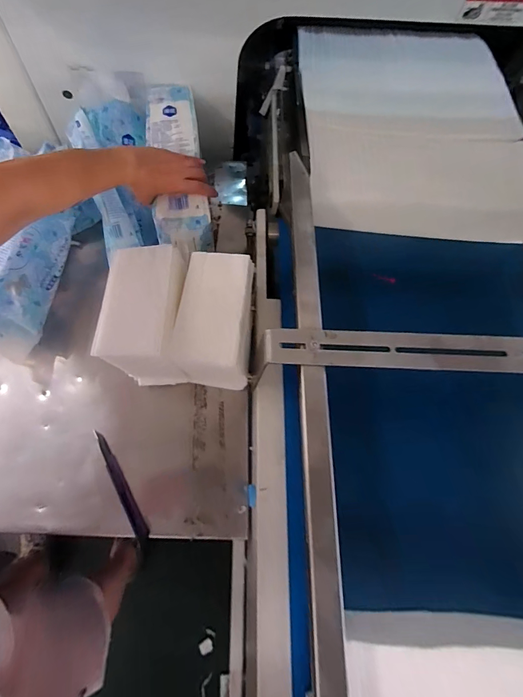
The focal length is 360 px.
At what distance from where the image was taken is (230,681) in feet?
3.81

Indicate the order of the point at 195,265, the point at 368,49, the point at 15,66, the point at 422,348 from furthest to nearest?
the point at 368,49 > the point at 15,66 > the point at 195,265 > the point at 422,348

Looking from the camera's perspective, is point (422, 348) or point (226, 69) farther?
point (226, 69)

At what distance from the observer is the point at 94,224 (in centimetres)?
68.4

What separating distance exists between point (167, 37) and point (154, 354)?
21.68 inches

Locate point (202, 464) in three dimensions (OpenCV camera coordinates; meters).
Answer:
(-0.095, 0.165, 0.593)

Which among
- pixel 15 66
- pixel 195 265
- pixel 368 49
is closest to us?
pixel 195 265

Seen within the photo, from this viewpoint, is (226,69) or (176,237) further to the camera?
(226,69)

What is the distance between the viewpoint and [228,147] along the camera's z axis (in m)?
0.74

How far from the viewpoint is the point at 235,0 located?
0.47 m

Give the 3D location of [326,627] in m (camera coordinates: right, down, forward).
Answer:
(0.050, 0.225, 0.364)

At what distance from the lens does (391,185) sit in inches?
22.75

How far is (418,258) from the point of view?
0.64 m

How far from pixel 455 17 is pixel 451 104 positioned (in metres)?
0.15

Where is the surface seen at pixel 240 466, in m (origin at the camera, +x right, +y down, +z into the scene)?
(-0.039, 0.171, 0.612)

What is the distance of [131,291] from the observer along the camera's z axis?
0.46 m

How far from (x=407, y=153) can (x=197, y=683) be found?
148.5 cm

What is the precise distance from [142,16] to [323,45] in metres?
0.38

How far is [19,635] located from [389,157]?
2.844 feet

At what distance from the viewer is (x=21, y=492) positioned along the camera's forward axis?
0.56m

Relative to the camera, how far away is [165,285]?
456 mm

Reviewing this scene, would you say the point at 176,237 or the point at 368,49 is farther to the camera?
the point at 368,49

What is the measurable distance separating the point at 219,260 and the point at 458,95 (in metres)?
0.59
